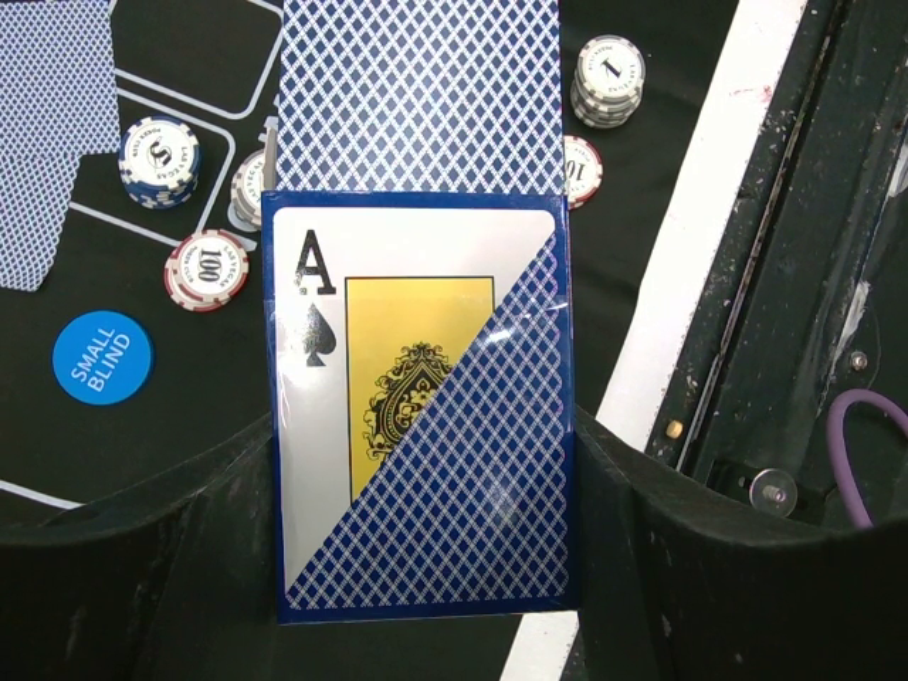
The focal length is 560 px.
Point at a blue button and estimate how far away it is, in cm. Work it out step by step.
Position in the image: (102, 353)
Edge pixels: (53, 358), (151, 358)
Span in the image = 151 - 53 = 98 px
Real span ~ 5.1 cm
Depth = focal length * real span / span in the image = 560 * 5.1 / 98 = 29.1 cm
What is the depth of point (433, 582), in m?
0.115
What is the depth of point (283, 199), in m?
0.113
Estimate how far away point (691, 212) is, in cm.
33.6
